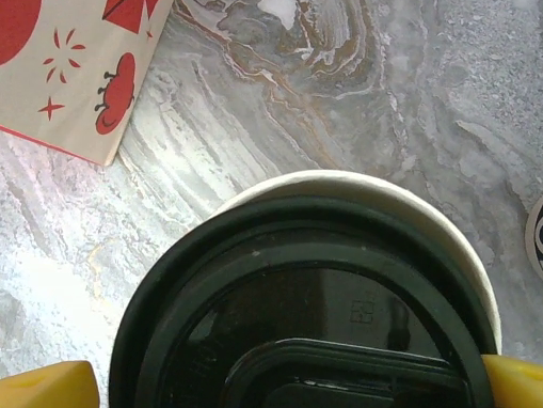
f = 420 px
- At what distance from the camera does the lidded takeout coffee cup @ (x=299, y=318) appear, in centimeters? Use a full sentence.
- The lidded takeout coffee cup @ (x=299, y=318) appears at a camera distance of 8.2 cm.
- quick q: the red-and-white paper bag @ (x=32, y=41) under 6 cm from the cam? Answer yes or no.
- no
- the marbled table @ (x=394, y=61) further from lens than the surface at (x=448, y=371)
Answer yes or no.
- yes
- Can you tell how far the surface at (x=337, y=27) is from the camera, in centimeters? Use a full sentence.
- From the viewpoint of this photo, the surface at (x=337, y=27) is 21.9 cm away.
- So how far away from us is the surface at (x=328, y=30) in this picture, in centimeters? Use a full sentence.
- In this image, the depth of the surface at (x=328, y=30) is roughly 21.9 cm.
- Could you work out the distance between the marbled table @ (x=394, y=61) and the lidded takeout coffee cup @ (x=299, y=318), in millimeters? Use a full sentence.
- As the crow flies, the marbled table @ (x=394, y=61) to the lidded takeout coffee cup @ (x=299, y=318) is 176 mm.
